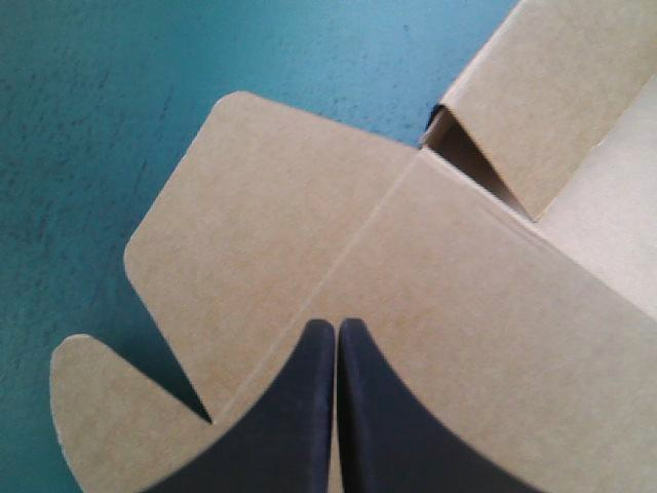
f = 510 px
Need the camera-distance difference: the teal-green cover @ [113, 113] minus the surface at [497, 77]. Tell me briefly.

11.3cm farther.

Camera-to-surface at [297, 370] range? Tell me briefly.

Roughly 9.3cm.

The surface at [93, 178] — depth? Tell me briefly.

It's 33.6cm away.

Is the surface at [79, 216] out past 20cm from the camera? (Y/N)

Y

Give me the range from the camera to the surface at [233, 60]. Tell me briefly.

Close to 34.7cm.

How much distance separates the camera from the surface at [48, 87]? Tell me briefly.

It's 34.9cm away.

Guess how far the surface at [433, 102] is from the lens. Tell me briefly.

About 33.3cm.

